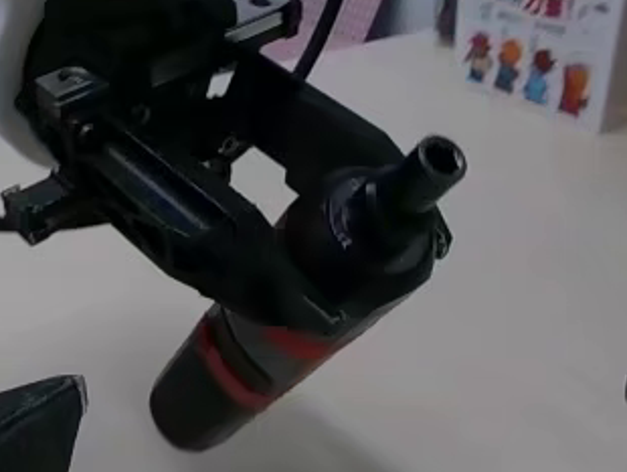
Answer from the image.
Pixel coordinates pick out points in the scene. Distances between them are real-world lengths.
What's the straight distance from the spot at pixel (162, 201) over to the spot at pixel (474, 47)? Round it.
24 in.
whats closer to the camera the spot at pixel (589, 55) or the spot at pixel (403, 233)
The spot at pixel (403, 233).
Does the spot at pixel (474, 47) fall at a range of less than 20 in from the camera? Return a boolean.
False
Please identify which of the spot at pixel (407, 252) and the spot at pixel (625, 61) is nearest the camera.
The spot at pixel (407, 252).
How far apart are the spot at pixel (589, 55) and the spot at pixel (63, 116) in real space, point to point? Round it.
21 in.
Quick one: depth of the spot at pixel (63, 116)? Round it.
8 in.
